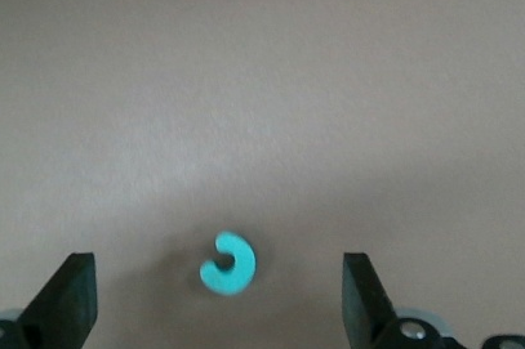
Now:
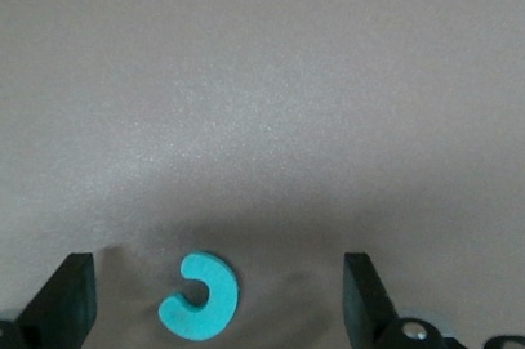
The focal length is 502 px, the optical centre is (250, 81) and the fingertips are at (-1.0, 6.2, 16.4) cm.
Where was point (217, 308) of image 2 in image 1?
[241, 272]
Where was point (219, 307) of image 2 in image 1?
[242, 271]
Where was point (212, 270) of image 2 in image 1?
[236, 244]
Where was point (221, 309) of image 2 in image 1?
[243, 273]
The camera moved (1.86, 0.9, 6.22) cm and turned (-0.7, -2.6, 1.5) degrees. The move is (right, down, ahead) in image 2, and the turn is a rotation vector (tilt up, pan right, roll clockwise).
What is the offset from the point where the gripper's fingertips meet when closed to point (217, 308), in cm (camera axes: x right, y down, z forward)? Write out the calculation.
Match in image 1: (241, 272)
Lens distortion: small
With the camera's turn undone = (241, 272) rotated by (0.7, 2.6, -1.5) degrees = (269, 265)
Shift in x = 269 − 217 = 52 px
Pixels from centre = 269 − 250 = 19 px
Depth = (focal length × move right − pixels from centre × move ahead) ÷ shift = (502 × 1.86 − 19 × 6.22) ÷ 52 = (933.72 − 118.18) ÷ 52 = 815.54 ÷ 52 = 15.7 cm
Right of the camera = (x − centre x) × depth ÷ focal length = (217 − 250) × 15.7 ÷ 502 = -1.0 cm
Down from the camera = (y − centre y) × depth ÷ focal length = (308 − 81) × 15.7 ÷ 502 = 7.1 cm
From the fingertips = (right, down, depth) − fingertips = (-1.0, 7.1, 15.7) − (-1.0, 6.2, 16.4) = (0.0, 0.9, -0.7) cm
Between the fingers? yes
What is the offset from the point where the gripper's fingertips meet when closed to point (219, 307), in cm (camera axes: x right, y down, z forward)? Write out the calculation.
Match in image 1: (242, 271)
Lens distortion: small
With the camera's turn undone = (242, 271) rotated by (0.7, 2.6, -1.5) degrees = (270, 264)
Shift in x = 270 − 219 = 51 px
Pixels from centre = 270 − 250 = 20 px
Depth = (focal length × move right − pixels from centre × move ahead) ÷ shift = (502 × 1.86 − 20 × 6.22) ÷ 51 = (933.72 − 124.4) ÷ 51 = 809.32 ÷ 51 = 15.9 cm
Right of the camera = (x − centre x) × depth ÷ focal length = (219 − 250) × 15.9 ÷ 502 = -1.0 cm
Down from the camera = (y − centre y) × depth ÷ focal length = (307 − 81) × 15.9 ÷ 502 = 7.2 cm
From the fingertips = (right, down, depth) − fingertips = (-1.0, 7.2, 15.9) − (-1.0, 6.2, 16.4) = (0.0, 1.0, -0.5) cm
Between the fingers? yes
